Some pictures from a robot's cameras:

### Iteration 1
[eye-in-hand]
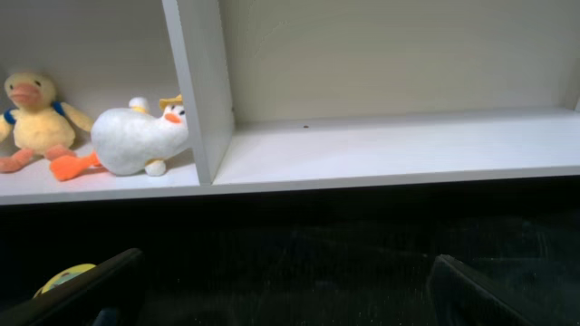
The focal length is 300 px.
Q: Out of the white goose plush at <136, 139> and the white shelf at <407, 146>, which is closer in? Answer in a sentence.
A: Pretty sure it's the white goose plush.
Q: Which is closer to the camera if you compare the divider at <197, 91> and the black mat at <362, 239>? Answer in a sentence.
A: The nearer one is the divider.
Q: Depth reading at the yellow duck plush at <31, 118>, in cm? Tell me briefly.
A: Maybe 37.8 cm.

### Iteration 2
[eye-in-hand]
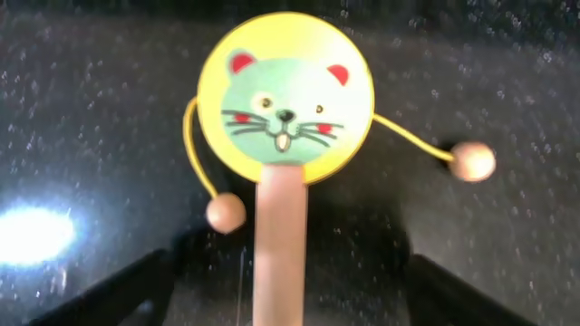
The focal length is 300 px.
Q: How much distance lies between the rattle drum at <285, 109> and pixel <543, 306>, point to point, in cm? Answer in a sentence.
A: It's about 10.9 cm.
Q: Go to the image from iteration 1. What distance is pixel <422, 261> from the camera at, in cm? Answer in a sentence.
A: The depth is 31.7 cm.

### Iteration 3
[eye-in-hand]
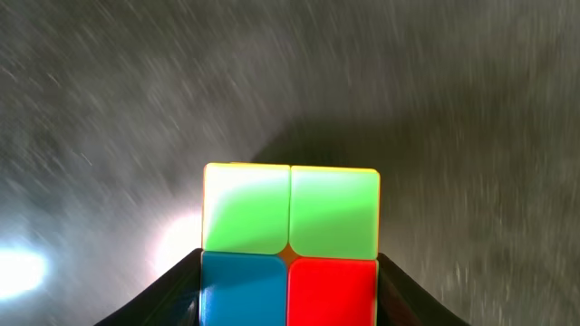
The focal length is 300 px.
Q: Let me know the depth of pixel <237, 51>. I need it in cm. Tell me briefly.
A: Approximately 14.3 cm.
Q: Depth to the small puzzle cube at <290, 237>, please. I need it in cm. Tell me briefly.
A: About 8.3 cm from the camera.
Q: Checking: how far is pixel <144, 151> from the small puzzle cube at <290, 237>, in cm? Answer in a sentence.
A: It's about 9.9 cm.
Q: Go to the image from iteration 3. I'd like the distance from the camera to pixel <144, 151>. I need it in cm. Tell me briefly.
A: About 14.6 cm.
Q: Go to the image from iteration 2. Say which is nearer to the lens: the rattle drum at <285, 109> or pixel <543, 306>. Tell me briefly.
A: Going with the rattle drum at <285, 109>.
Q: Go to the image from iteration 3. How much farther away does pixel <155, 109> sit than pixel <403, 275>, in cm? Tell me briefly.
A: 7.0 cm more distance.
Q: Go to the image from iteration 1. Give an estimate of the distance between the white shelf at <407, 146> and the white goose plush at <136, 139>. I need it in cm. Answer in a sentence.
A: I'd say 31.3 cm.
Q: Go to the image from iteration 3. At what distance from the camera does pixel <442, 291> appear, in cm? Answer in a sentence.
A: That's 13.6 cm.
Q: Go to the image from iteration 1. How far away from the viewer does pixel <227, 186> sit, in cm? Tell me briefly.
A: 31.2 cm, roughly.
